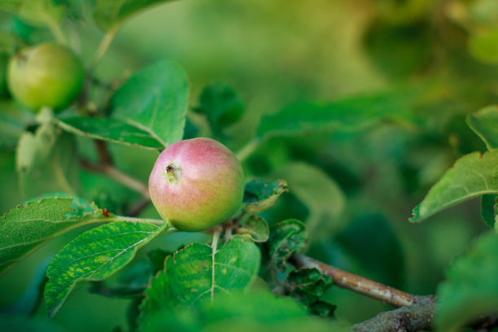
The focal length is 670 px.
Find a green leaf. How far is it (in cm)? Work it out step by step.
Location: (337, 114)
Edge pixels: (259, 127), (413, 102)
Apparent span = sqrt((413 - 259)**2 + (127 - 102)**2) = 156 px
Physical span ~ 8.5 cm
Depth = focal length * physical span / apparent span = 670 * 8.5 / 156 = 36.5 cm
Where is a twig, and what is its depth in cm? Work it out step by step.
Location: (358, 283)
Edge pixels: (293, 257), (413, 303)
Apparent span = sqrt((413 - 293)**2 + (303 - 257)**2) = 129 px
Physical span ~ 5.2 cm
Depth = focal length * physical span / apparent span = 670 * 5.2 / 129 = 27.0 cm
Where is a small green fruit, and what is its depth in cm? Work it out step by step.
Location: (196, 184)
Edge pixels: (151, 199), (242, 168)
Apparent span = sqrt((242 - 151)**2 + (199 - 168)**2) = 96 px
Physical span ~ 3.7 cm
Depth = focal length * physical span / apparent span = 670 * 3.7 / 96 = 25.8 cm
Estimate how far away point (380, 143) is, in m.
0.494
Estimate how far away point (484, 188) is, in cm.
25.4
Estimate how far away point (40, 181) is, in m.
0.374
